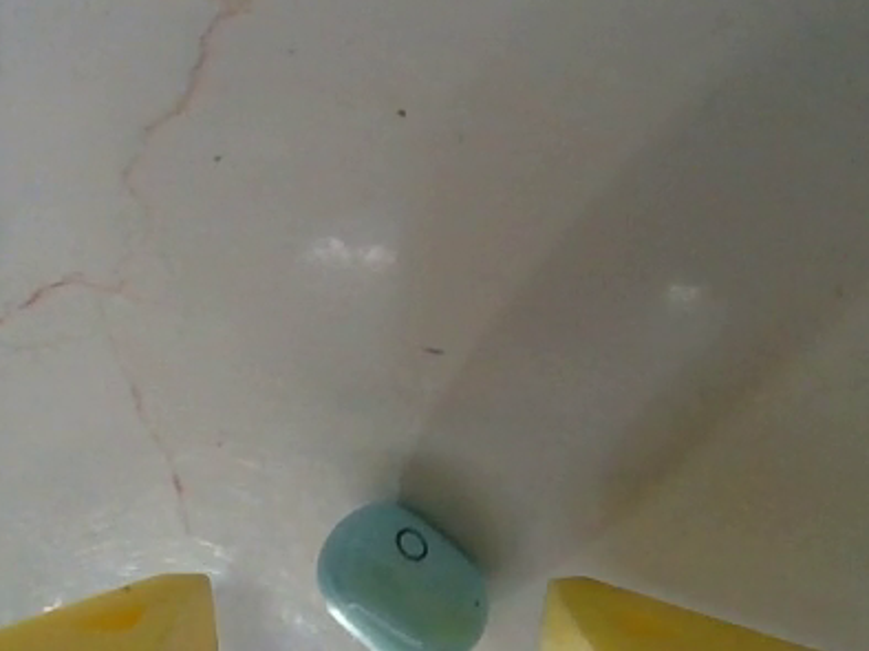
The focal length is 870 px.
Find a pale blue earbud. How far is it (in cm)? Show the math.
Location: (406, 590)
Endpoints: (354, 634), (455, 542)
Span in pixels = sqrt((455 - 354)^2 + (634 - 542)^2) = 137 px
Real span: about 1.6 cm
Distance = focal length * real span / span in pixels = 870 * 1.6 / 137 = 10.2 cm
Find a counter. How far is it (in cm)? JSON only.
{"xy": [592, 107], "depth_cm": 7.1}
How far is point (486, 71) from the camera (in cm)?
7.4
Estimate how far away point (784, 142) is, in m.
0.07
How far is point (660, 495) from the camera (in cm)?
8.9
